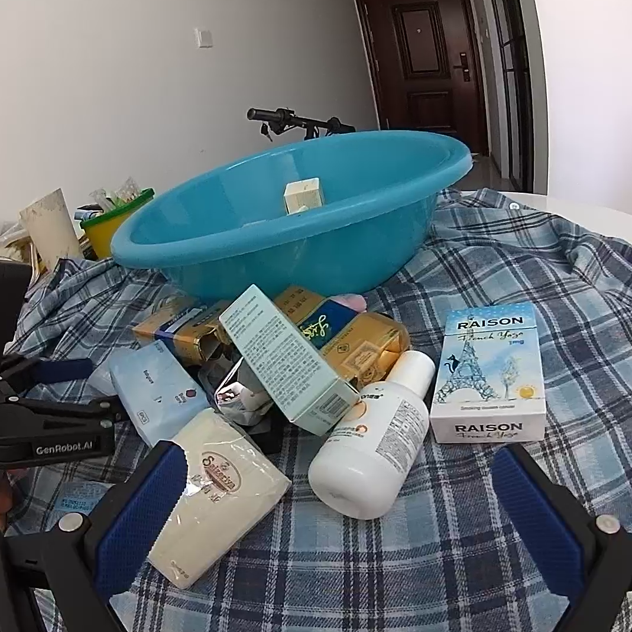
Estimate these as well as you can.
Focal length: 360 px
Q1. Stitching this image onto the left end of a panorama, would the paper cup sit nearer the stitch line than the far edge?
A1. no

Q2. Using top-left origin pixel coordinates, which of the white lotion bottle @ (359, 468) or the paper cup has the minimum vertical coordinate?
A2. the paper cup

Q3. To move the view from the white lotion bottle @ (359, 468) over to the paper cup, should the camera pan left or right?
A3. left

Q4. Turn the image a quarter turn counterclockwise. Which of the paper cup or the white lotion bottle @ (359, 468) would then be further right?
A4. the white lotion bottle

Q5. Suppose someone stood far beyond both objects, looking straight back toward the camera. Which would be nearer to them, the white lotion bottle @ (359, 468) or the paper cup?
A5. the paper cup

